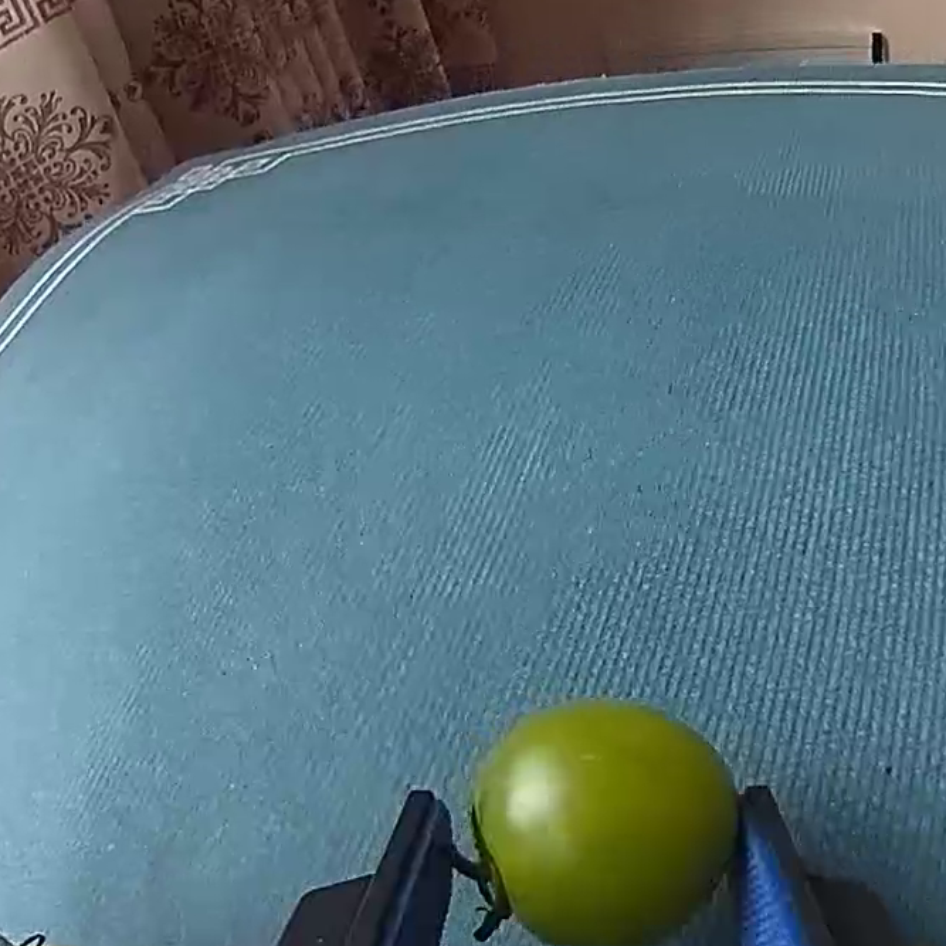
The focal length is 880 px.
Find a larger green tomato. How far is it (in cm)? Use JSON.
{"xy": [600, 809], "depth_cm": 10.5}
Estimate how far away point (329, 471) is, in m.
0.223
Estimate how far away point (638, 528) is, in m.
0.189
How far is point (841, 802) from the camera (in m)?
0.143
